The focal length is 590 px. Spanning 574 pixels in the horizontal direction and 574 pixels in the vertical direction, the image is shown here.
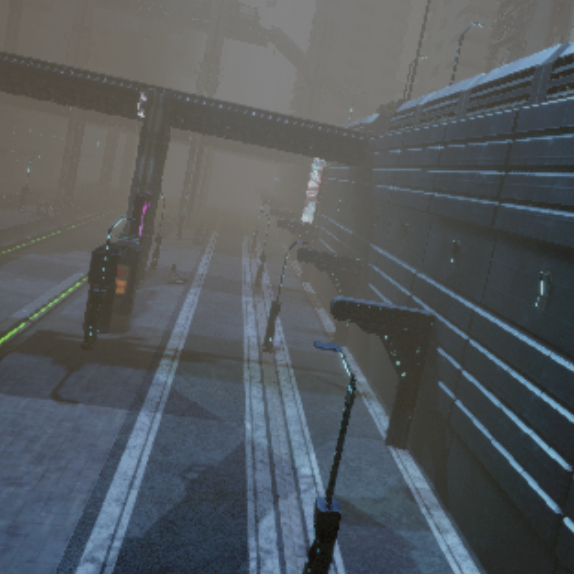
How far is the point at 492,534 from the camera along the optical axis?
14.8 metres

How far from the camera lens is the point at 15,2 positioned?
68954 millimetres

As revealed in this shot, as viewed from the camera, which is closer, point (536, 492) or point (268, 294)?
point (536, 492)

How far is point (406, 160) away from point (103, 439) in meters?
17.3

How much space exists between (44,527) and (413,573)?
8.49m

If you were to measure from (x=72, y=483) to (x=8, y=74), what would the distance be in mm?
26302

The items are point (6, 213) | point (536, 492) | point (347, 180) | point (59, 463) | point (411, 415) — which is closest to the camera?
point (536, 492)

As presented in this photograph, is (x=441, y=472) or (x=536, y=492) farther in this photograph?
(x=441, y=472)

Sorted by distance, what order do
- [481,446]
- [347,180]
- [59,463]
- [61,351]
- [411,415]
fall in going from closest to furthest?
[481,446] < [59,463] < [411,415] < [61,351] < [347,180]

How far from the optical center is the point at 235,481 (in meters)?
17.2

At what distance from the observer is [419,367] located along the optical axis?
20.4m

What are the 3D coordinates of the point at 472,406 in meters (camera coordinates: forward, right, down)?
(16.40, 5.27, 3.27)

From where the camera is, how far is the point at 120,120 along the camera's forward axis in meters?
67.5

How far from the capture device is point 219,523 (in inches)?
599

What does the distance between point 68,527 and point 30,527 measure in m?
0.78

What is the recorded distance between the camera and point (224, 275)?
46.5 metres

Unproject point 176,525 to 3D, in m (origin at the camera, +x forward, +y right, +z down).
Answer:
(14.88, -2.51, 5.57)

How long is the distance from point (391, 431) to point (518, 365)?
7788 millimetres

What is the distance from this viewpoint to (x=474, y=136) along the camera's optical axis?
19032 mm

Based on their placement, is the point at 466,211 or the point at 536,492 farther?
the point at 466,211

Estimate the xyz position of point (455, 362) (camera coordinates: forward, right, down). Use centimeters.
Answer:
(1811, 532, 227)

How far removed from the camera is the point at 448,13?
68.7 metres

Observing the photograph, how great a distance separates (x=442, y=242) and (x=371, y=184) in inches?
515
